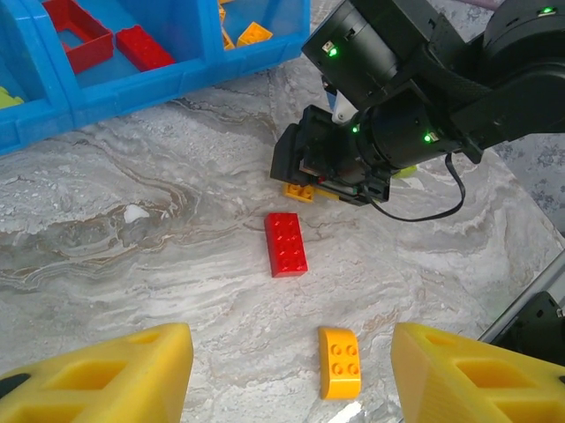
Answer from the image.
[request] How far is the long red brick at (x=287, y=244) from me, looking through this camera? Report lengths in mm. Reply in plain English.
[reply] The camera's distance to the long red brick at (x=287, y=244) comes out to 347 mm.
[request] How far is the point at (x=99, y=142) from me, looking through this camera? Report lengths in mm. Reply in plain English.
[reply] The camera's distance to the point at (x=99, y=142) comes out to 342 mm.
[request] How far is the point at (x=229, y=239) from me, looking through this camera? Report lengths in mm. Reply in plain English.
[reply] The camera's distance to the point at (x=229, y=239) comes out to 348 mm.
